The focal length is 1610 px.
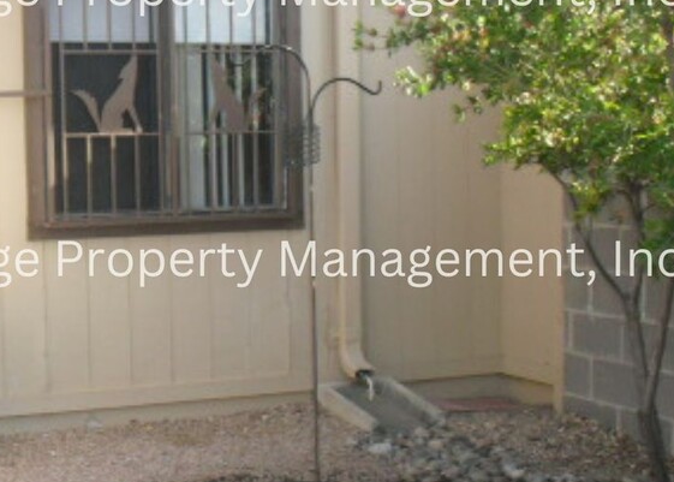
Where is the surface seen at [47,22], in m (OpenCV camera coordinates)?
(-1.36, -1.03, 7.53)

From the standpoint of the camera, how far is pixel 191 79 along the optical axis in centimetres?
787

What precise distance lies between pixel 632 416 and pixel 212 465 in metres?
1.93

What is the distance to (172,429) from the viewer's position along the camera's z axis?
25.4ft

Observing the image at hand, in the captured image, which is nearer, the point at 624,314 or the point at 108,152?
the point at 624,314

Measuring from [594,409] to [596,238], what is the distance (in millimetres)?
828

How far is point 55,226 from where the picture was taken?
7578mm

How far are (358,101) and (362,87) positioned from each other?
1.05 metres

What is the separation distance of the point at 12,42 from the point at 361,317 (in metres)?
2.25

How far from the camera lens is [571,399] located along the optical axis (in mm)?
7750

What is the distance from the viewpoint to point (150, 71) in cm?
777

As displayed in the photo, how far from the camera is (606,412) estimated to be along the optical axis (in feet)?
24.7

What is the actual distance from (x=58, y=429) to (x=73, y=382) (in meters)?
0.24

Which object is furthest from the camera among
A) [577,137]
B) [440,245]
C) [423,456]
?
[440,245]

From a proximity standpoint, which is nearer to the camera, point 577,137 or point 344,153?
point 577,137

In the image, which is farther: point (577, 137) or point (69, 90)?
point (69, 90)

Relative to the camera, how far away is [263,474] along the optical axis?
6819mm

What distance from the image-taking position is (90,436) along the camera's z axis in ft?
24.9

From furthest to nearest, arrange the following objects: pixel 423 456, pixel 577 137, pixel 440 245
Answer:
pixel 440 245 → pixel 423 456 → pixel 577 137

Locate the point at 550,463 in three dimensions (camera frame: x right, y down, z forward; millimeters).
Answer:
(926, 964, 7006)

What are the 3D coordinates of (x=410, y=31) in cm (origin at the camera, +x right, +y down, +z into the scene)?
(26, -76, 585)

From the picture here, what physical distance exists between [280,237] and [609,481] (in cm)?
228

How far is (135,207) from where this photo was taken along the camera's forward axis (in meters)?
7.78
